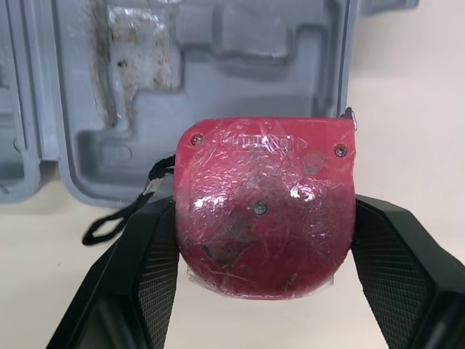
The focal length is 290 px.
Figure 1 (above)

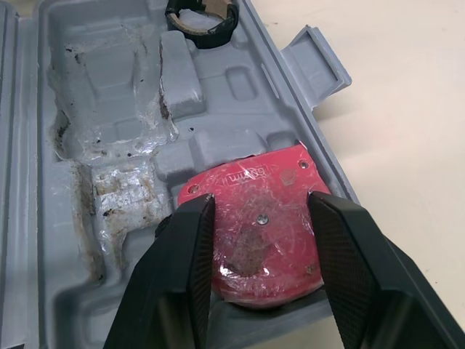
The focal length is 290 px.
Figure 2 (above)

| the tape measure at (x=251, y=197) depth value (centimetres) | 10.3 |
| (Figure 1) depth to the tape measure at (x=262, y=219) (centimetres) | 8.6 |
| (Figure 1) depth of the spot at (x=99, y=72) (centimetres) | 11.9 |
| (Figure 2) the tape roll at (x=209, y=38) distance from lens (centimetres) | 16.3 |
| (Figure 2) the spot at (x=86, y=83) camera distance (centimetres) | 15.7 |
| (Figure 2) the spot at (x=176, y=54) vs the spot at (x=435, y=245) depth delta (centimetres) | 2.3 |
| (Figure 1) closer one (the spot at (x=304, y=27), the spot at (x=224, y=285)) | spot at (x=224, y=285) |
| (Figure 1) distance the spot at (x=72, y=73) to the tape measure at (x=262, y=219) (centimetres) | 9.8 |
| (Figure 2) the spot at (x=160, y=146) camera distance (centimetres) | 13.4 |
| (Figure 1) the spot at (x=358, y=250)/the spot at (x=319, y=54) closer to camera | spot at (x=358, y=250) |
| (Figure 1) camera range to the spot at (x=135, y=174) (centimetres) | 13.8 |
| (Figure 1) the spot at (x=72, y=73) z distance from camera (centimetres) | 11.7 |
